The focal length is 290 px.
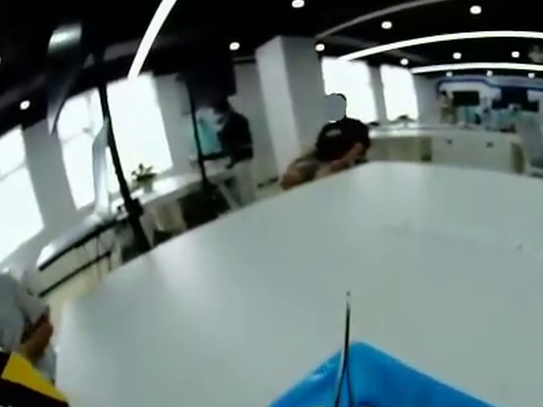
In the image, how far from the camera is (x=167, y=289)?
0.440m

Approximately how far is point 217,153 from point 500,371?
191.7cm

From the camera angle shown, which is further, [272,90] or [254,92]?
[254,92]

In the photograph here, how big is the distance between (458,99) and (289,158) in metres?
3.327

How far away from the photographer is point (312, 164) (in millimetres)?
2327

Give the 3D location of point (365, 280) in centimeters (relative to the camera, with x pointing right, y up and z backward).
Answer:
(11.2, -9.1, -32.2)

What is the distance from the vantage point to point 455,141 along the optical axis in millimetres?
2206

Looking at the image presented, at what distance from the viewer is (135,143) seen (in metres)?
3.810

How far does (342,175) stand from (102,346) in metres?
0.870

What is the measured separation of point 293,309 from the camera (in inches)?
11.85

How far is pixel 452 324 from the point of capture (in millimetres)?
206

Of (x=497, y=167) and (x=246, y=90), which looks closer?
(x=497, y=167)

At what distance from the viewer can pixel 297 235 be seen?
520mm

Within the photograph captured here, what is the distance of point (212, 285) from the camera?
0.413 m

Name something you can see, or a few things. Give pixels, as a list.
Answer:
- tweezers [345, 356]

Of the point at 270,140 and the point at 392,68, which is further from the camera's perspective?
the point at 392,68

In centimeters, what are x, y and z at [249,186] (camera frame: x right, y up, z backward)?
(-18.8, 14.3, -238.7)

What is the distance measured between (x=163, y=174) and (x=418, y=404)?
14.246 ft
